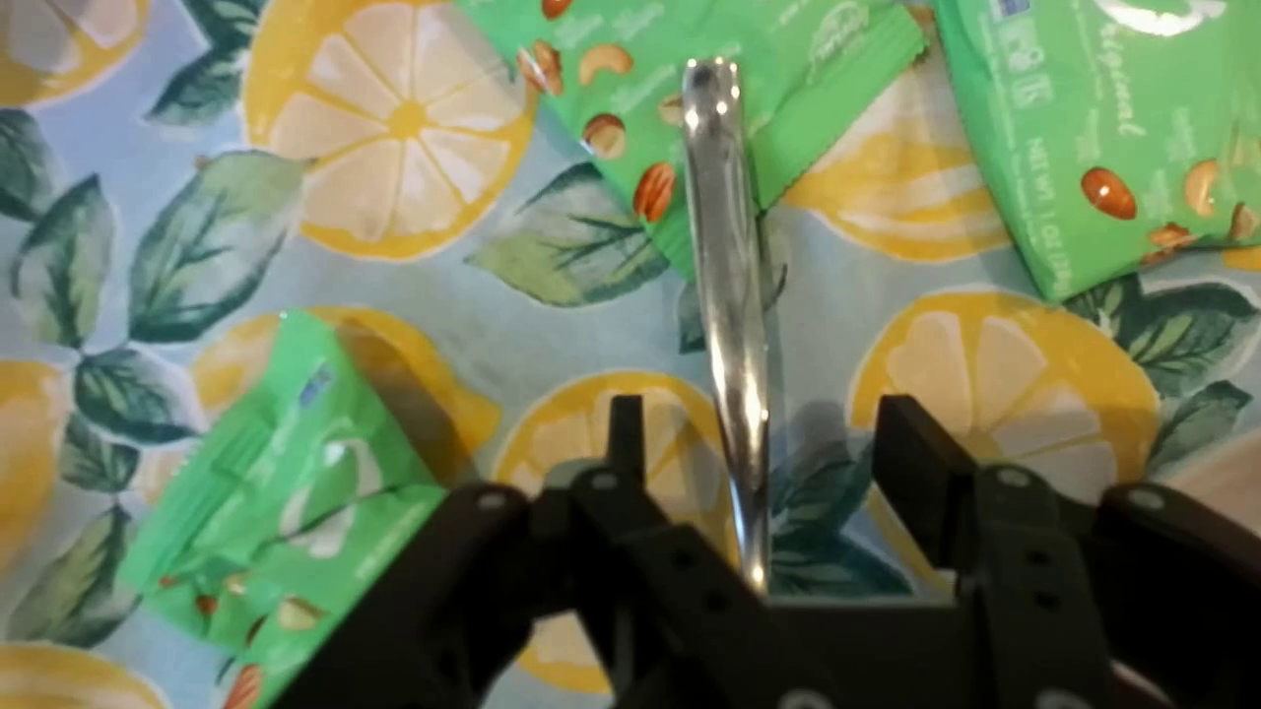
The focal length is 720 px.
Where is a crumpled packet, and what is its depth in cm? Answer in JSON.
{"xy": [285, 493], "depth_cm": 14.4}
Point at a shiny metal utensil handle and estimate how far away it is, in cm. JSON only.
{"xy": [729, 295], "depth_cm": 17.6}
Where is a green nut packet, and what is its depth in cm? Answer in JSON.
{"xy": [610, 128], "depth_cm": 18.1}
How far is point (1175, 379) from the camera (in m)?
0.183
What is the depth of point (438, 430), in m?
0.184
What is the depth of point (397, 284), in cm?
18.7
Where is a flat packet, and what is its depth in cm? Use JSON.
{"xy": [1124, 147], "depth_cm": 17.2}
